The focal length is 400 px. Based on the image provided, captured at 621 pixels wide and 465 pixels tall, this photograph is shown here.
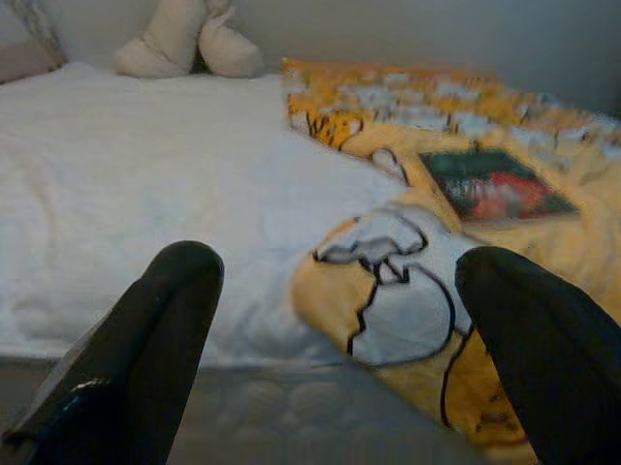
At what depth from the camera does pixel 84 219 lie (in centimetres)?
46.0

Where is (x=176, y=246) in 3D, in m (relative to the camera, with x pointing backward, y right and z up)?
(-0.097, -0.034, -0.003)

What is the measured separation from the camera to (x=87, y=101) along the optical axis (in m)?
0.94

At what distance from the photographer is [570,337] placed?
6.5cm

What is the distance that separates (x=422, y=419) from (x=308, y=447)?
13.2cm

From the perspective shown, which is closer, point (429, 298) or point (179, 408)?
point (179, 408)

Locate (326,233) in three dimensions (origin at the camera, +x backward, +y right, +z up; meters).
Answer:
(-0.461, 0.015, 0.002)

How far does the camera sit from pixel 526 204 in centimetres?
46.3

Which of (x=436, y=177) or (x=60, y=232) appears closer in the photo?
(x=60, y=232)

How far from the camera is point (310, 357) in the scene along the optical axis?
0.39 meters

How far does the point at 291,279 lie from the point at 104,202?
0.902 feet

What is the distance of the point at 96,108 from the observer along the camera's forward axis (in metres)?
0.88

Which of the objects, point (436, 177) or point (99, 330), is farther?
point (436, 177)

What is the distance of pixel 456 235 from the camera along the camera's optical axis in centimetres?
43.0

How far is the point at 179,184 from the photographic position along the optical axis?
21.86 inches

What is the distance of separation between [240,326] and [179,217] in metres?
0.17

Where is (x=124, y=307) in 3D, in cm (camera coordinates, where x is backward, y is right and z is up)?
(-7.0, -3.4, -1.3)

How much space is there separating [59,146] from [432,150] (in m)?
0.62

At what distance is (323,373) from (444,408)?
130 mm

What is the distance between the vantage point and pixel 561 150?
70.5cm

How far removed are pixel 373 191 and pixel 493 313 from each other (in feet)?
1.57

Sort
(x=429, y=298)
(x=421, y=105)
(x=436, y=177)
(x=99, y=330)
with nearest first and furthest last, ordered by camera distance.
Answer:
(x=99, y=330) → (x=429, y=298) → (x=436, y=177) → (x=421, y=105)

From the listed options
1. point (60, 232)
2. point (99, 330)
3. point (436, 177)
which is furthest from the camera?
point (436, 177)
